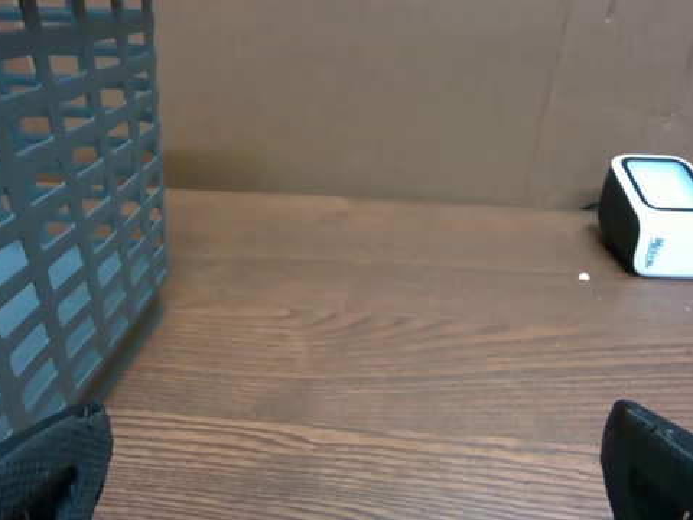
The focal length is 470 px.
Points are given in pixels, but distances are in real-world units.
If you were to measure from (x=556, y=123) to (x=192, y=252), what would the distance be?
45.0cm

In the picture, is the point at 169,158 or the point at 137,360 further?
the point at 169,158

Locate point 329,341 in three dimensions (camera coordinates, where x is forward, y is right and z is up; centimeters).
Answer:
(37.9, -1.3, -6.6)

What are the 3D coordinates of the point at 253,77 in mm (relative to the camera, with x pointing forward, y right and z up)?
(572, -114, 223)

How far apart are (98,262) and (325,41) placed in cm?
39.0

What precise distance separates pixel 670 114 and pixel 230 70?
1.726 feet

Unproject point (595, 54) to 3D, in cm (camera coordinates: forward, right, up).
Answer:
(52.0, 27.9, 23.0)

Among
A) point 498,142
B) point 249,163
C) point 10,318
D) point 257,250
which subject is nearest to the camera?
point 10,318

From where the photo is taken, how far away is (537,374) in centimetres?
34.6

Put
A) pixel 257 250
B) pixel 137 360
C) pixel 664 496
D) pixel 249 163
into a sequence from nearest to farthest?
pixel 664 496
pixel 137 360
pixel 257 250
pixel 249 163

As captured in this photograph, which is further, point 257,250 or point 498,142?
point 498,142

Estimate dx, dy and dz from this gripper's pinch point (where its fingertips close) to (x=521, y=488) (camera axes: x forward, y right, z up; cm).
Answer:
(17.2, 10.1, -9.8)

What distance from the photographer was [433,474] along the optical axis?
0.903 feet

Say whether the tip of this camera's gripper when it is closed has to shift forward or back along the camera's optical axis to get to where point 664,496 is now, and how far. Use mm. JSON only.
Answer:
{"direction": "back", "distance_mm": 23}

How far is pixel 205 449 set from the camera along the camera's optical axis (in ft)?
0.950

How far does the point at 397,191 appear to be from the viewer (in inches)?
24.66

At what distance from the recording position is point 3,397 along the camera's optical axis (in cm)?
20.6

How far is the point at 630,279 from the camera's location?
45.7cm

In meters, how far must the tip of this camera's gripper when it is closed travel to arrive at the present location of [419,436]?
0.222

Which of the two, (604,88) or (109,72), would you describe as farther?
(604,88)

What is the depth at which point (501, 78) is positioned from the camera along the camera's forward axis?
543 mm

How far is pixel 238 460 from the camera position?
284mm

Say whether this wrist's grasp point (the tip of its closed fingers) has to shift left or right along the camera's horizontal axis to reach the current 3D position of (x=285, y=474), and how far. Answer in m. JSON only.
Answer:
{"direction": "left", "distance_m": 0.036}

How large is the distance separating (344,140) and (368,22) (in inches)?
5.49

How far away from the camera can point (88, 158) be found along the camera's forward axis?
259 millimetres

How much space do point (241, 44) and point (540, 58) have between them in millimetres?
346

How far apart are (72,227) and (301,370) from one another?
181mm
